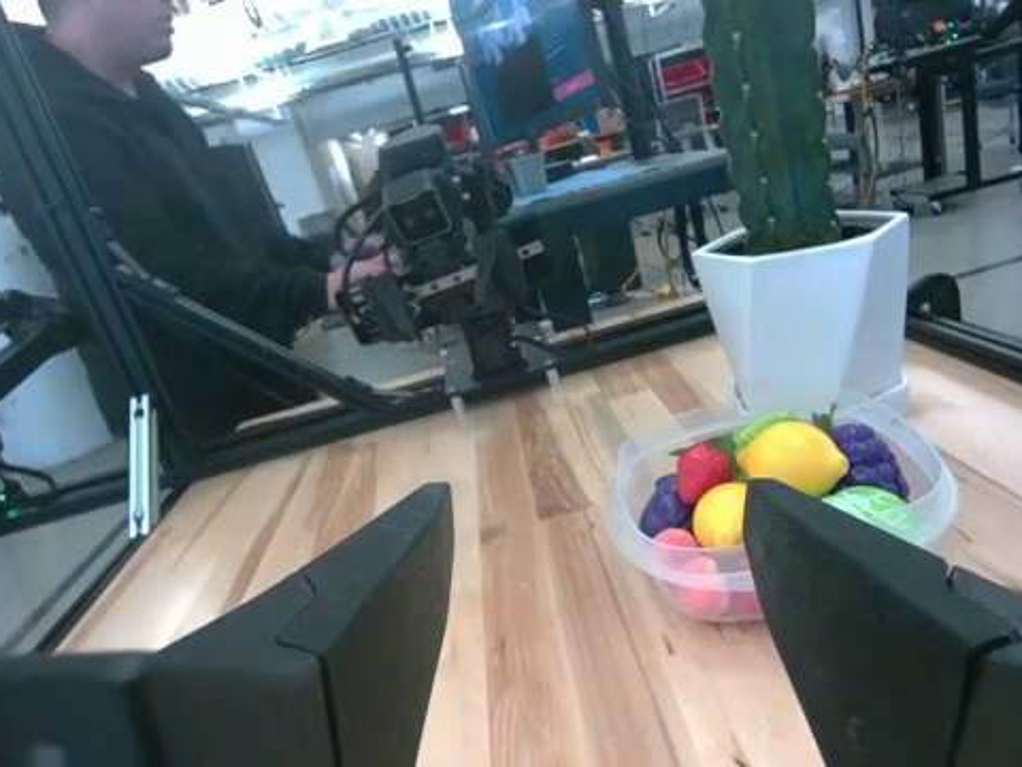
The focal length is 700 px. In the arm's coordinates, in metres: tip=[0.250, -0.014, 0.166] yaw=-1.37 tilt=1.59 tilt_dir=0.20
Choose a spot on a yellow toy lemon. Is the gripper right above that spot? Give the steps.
Yellow toy lemon: pixel (795, 457)
Where the gripper would land: below the picture
Offset right in the picture ≈ 0.098 m
Offset up in the picture ≈ 0.228 m
Picture right, in the arm's axes = (cos(yaw), sin(yaw)) = (cos(-1.37), sin(-1.37)) = (0.199, -0.980)
Picture up, in the arm's axes = (-sin(yaw), cos(yaw)) = (0.980, 0.199)
Move = offset right × picture right + offset up × picture up = 0.098 × (0.199, -0.980) + 0.228 × (0.980, 0.199) = (0.243, -0.051) m
New position = tip + move = (0.250, -0.014) + (0.243, -0.051) = (0.493, -0.065) m
Distance to move = √(0.243² + (-0.051)²) = 0.248 m
Lined up (within 0.02 m)? 0.248 ≥ 0.02, so no
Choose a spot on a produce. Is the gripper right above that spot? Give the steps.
Produce: pixel (876, 469)
Where the gripper would land: below the picture
Offset right in the picture ≈ 0.142 m
Offset up in the picture ≈ 0.233 m
Picture right, in the arm's axes = (cos(yaw), sin(yaw)) = (cos(-1.37), sin(-1.37)) = (0.199, -0.980)
Picture up, in the arm's axes = (-sin(yaw), cos(yaw)) = (0.980, 0.199)
Move = offset right × picture right + offset up × picture up = 0.142 × (0.199, -0.980) + 0.233 × (0.980, 0.199) = (0.257, -0.093) m
New position = tip + move = (0.250, -0.014) + (0.257, -0.093) = (0.507, -0.107) m
Distance to move = √(0.257² + (-0.093)²) = 0.273 m
Lined up (within 0.02 m)? 0.273 ≥ 0.02, so no
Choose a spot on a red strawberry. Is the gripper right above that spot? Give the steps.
Red strawberry: pixel (705, 465)
Where the gripper would land: below the picture
Offset right in the picture ≈ 0.058 m
Offset up in the picture ≈ 0.259 m
Picture right, in the arm's axes = (cos(yaw), sin(yaw)) = (cos(-1.37), sin(-1.37)) = (0.199, -0.980)
Picture up, in the arm's axes = (-sin(yaw), cos(yaw)) = (0.980, 0.199)
Move = offset right × picture right + offset up × picture up = 0.058 × (0.199, -0.980) + 0.259 × (0.980, 0.199) = (0.265, -0.005) m
New position = tip + move = (0.250, -0.014) + (0.265, -0.005) = (0.515, -0.019) m
Distance to move = √(0.265² + (-0.005)²) = 0.265 m
Lined up (within 0.02 m)? 0.265 ≥ 0.02, so no
